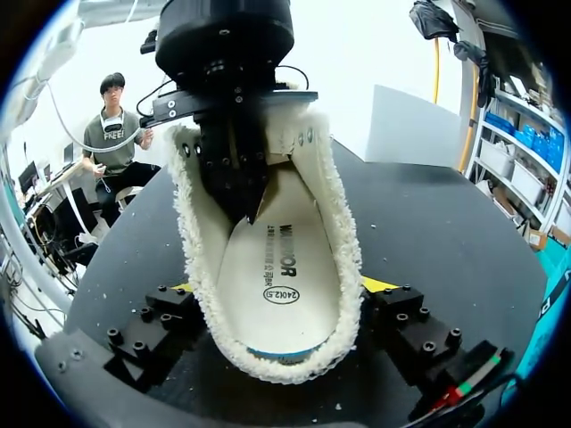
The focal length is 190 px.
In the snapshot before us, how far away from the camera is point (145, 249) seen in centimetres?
14.2

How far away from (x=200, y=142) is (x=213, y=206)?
0.166 ft

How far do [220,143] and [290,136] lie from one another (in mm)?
58

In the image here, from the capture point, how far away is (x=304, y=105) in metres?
0.138

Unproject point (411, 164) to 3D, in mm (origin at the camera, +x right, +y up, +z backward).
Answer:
(256, 98, -314)

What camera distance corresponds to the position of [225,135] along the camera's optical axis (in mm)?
124

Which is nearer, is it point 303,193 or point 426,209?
point 303,193

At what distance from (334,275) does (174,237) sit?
0.485 ft

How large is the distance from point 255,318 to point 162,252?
0.119 metres

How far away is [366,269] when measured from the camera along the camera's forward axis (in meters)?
0.131

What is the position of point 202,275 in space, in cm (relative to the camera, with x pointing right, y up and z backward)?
(-3.7, -2.8, -7.3)

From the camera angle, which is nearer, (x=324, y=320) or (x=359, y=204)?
(x=324, y=320)

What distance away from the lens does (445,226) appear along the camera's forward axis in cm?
16.4

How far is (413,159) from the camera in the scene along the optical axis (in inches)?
12.34

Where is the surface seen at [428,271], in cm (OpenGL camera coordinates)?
(12.1, -5.1, -12.1)

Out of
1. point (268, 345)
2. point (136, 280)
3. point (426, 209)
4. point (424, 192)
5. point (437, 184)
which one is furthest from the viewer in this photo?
point (437, 184)

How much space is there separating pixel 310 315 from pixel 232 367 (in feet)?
0.187

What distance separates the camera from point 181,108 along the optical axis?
0.328 ft

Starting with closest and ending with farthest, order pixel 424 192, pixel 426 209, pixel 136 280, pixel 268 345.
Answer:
pixel 268 345, pixel 136 280, pixel 426 209, pixel 424 192

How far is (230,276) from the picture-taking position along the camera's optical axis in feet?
0.324

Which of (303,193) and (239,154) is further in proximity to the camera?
(303,193)

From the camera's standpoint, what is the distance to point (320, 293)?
0.283 ft

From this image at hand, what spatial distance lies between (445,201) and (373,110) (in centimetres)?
18.5
